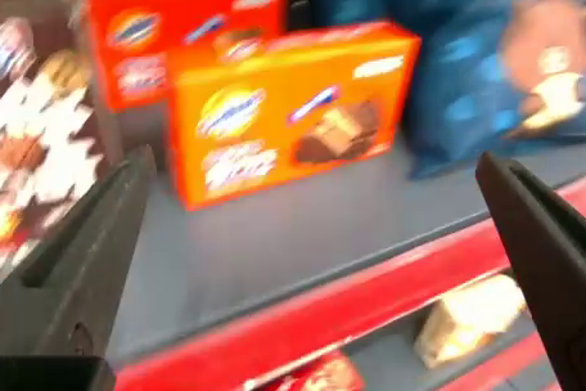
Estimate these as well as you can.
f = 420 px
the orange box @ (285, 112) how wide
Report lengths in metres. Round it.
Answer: Around 0.11 metres, I'd say.
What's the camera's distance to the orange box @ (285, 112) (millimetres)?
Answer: About 286 millimetres from the camera.
